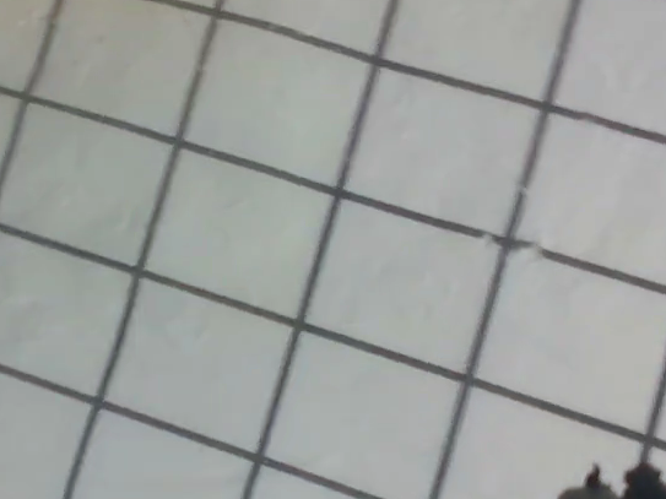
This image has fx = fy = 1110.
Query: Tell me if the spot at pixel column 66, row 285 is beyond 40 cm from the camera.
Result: nope
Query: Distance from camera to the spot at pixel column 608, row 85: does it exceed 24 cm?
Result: yep
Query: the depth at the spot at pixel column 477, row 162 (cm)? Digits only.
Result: 32.1
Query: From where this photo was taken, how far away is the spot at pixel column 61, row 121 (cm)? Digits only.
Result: 32.3
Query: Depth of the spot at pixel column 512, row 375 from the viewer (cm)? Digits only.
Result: 30.9
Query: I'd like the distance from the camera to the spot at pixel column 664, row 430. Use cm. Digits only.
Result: 30.6
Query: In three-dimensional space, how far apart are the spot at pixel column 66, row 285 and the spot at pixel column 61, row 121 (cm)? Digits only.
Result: 4.9
